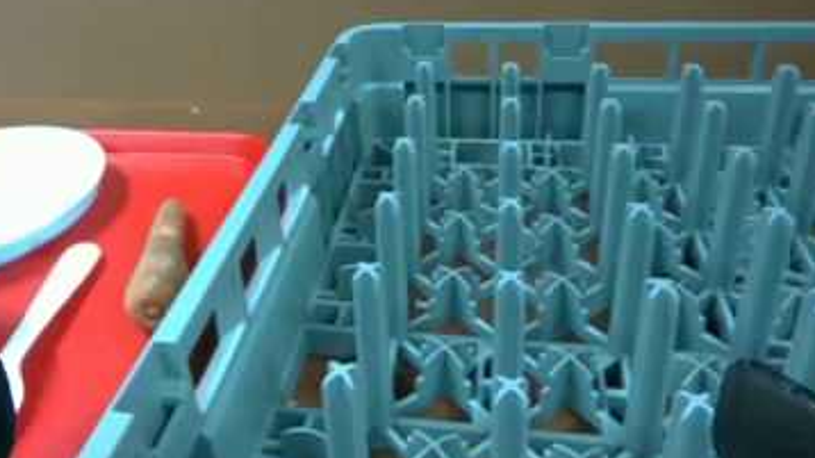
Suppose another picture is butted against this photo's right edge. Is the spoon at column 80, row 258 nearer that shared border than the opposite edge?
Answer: No.
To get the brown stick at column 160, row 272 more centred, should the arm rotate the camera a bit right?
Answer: No.
